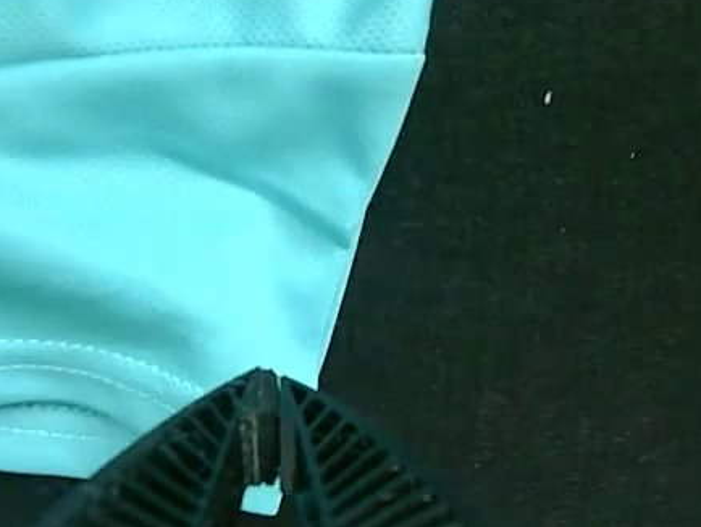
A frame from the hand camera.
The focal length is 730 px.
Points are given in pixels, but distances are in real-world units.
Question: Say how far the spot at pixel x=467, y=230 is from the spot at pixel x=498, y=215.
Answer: Roughly 0.8 centimeters.

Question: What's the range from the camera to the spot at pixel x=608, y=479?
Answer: Around 19.0 centimeters.

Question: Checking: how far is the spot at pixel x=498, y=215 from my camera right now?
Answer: About 17.0 centimeters.

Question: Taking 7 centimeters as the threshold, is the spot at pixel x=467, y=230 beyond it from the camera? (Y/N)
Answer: Y.

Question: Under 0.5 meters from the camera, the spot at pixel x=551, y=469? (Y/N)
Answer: Y.

